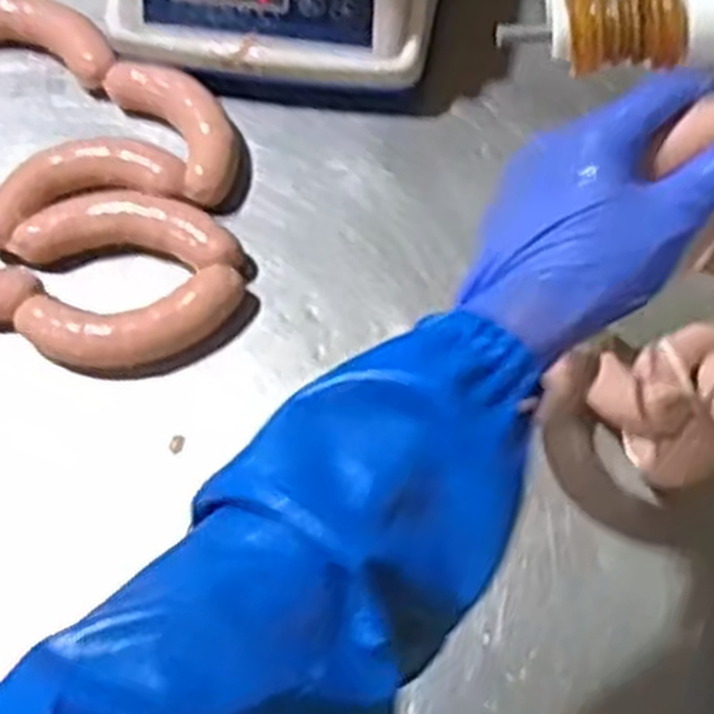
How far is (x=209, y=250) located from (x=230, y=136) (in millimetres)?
96

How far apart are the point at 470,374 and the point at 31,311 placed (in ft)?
1.363

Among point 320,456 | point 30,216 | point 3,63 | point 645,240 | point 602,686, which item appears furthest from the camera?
point 3,63

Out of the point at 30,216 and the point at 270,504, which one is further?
the point at 30,216

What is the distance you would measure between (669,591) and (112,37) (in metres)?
0.543

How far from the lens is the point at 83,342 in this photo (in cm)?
72.3

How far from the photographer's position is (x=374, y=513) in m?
0.385

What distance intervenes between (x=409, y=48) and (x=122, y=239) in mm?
237

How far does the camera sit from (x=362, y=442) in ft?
1.282

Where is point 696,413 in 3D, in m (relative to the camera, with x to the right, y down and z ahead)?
(0.192, 0.032, 0.609)

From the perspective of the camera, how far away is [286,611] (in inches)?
14.44

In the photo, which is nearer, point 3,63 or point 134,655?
point 134,655

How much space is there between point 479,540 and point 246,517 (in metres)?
0.083

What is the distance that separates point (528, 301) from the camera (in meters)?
0.423

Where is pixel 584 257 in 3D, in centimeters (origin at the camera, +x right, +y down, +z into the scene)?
(9.0, -4.0, 43.0)

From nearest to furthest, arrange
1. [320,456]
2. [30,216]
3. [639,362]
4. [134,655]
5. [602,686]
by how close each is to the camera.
[134,655], [320,456], [602,686], [639,362], [30,216]

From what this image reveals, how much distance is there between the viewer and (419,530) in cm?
39.0

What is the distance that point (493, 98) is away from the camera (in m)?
0.806

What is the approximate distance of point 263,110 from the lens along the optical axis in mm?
818

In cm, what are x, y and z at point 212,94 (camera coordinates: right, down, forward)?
(-10.4, -19.1, 80.7)

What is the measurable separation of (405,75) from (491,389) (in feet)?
1.434

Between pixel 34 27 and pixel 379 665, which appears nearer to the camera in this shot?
pixel 379 665

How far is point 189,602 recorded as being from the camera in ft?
1.191
